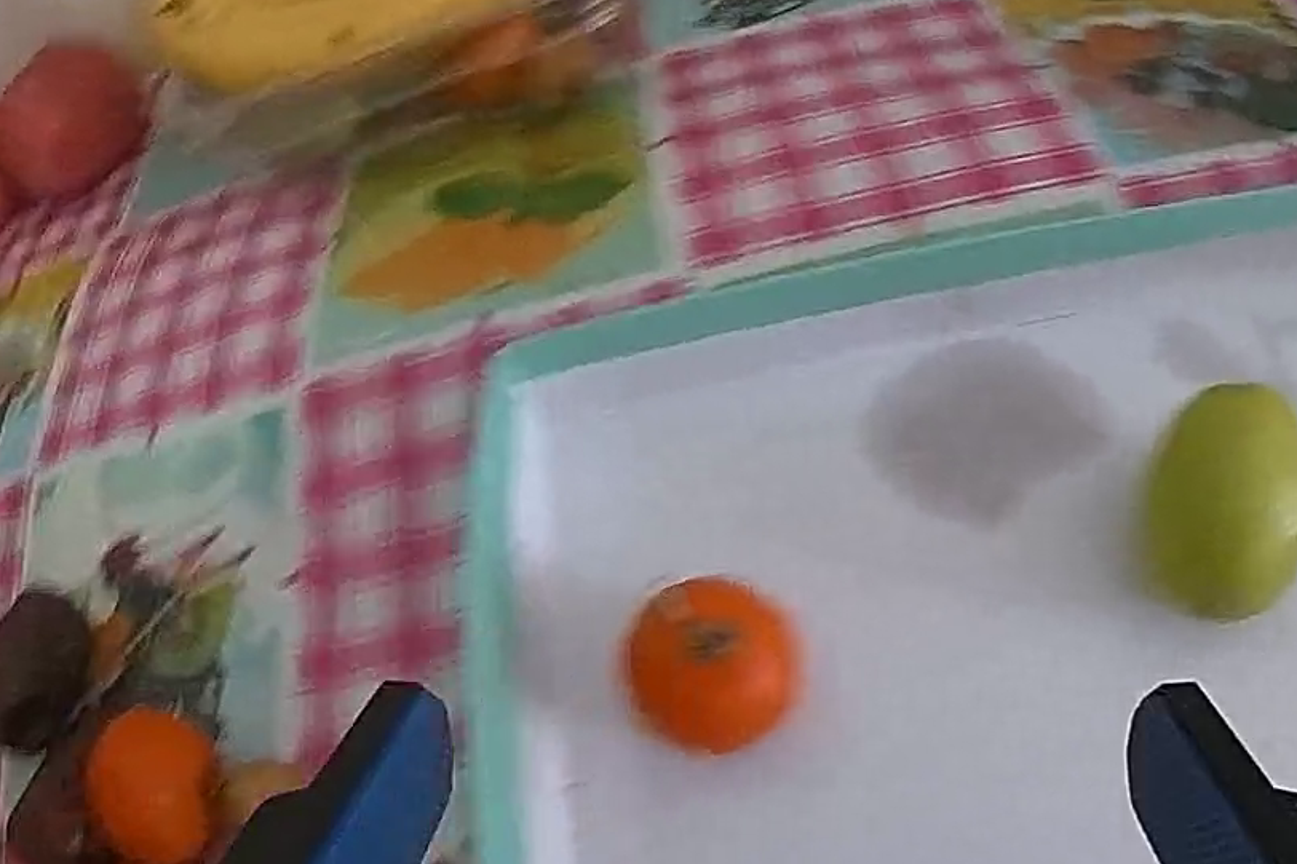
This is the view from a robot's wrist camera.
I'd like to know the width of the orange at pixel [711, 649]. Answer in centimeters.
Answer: I'd say 3 centimeters.
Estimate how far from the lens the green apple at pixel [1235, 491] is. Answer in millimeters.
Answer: Close to 178 millimeters.
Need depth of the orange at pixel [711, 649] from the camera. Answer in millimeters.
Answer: Around 179 millimeters.
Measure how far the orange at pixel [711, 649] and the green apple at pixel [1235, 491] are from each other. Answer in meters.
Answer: roughly 0.11 meters
